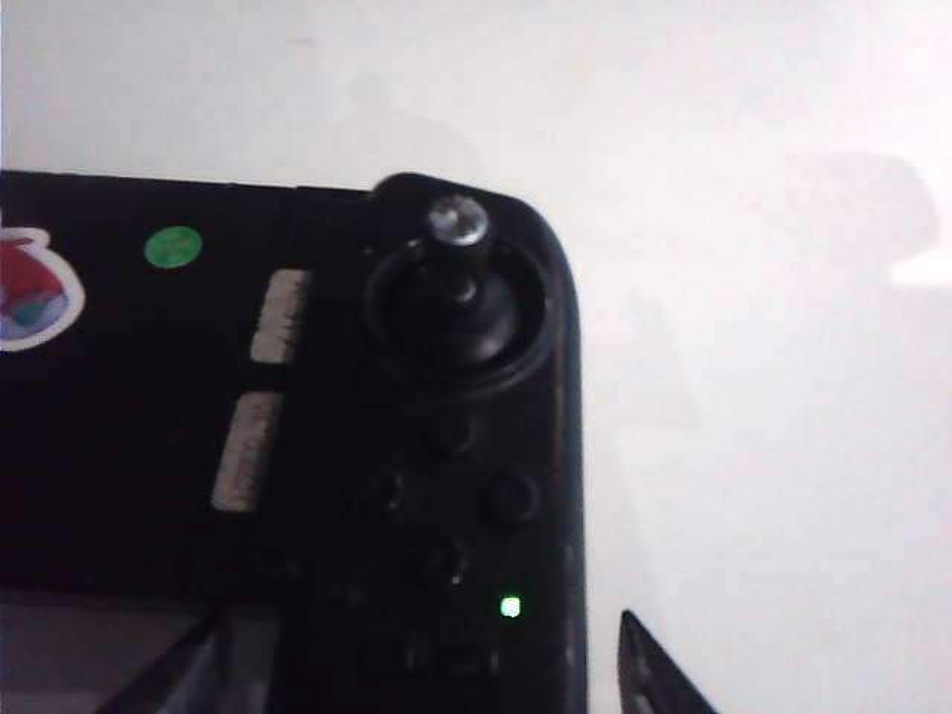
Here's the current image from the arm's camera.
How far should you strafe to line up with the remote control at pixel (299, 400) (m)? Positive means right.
-0.018
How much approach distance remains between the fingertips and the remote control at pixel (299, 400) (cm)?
1.8
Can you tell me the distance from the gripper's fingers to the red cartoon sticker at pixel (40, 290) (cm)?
8.5
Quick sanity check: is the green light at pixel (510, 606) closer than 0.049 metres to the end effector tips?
yes
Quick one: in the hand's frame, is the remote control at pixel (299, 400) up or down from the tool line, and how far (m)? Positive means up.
0.025
